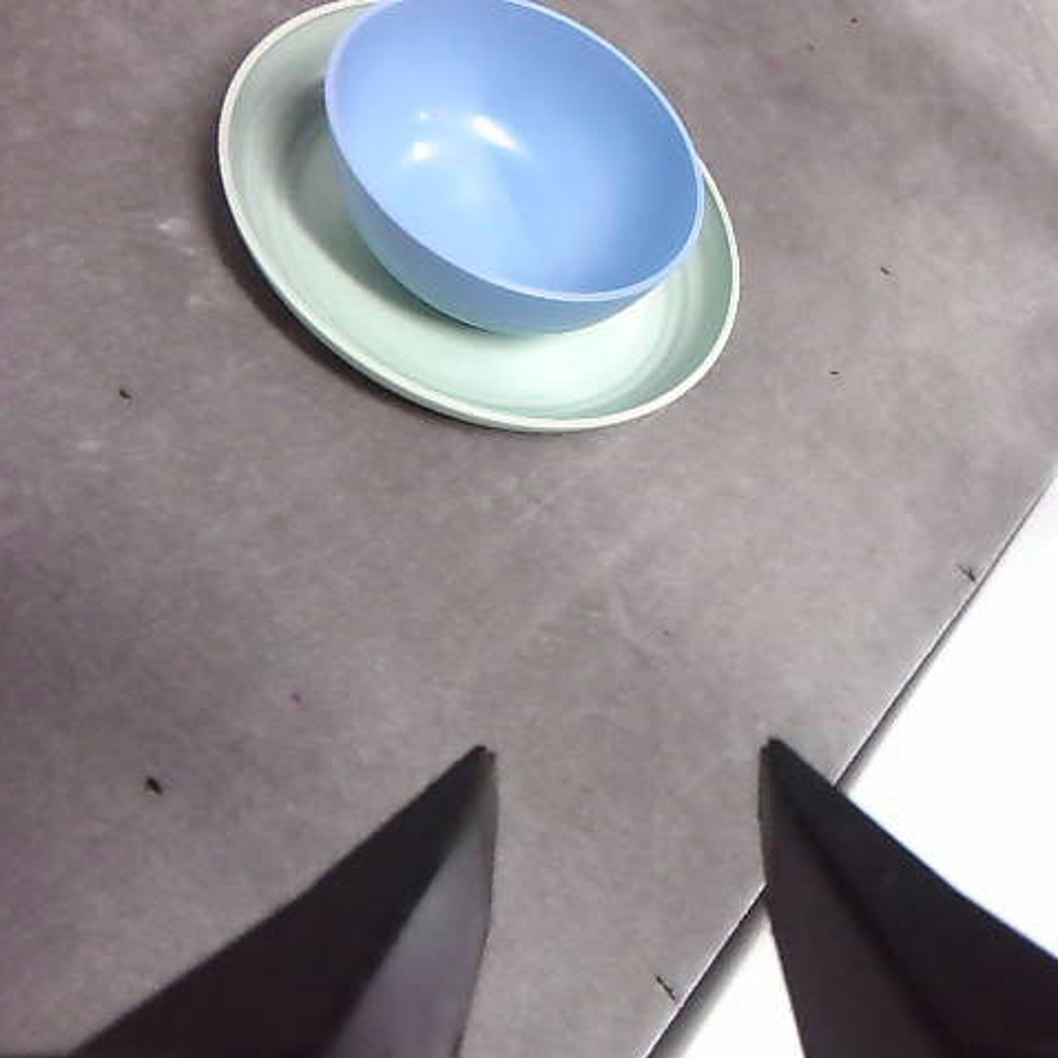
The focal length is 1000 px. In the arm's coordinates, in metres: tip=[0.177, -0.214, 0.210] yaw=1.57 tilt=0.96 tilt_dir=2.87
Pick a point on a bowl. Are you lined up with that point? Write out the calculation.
Bowl: at (505, 158)
Spot straight below the gripper: (388, 982)
Offset right in the image ≈ 0.005 m
Offset up in the image ≈ 0.306 m
Image right, in the arm's axes = (cos(yaw), sin(yaw)) = (cos(1.57), sin(1.57)) = (0.001, 1.000)
Image up, in the arm's axes = (-sin(yaw), cos(yaw)) = (-1.000, 0.001)
Move = offset right * image right + offset up * image up = 0.005 * (0.001, 1.000) + 0.306 * (-1.000, 0.001) = (-0.306, 0.005) m
Goal = tip + move = (0.177, -0.214) + (-0.306, 0.005) = (-0.129, -0.209) m
Distance to move = sqrt((-0.306)^2 + 0.005^2) = 0.306 m
Lined up (within 0.02 m)? 0.306 >= 0.02, so no
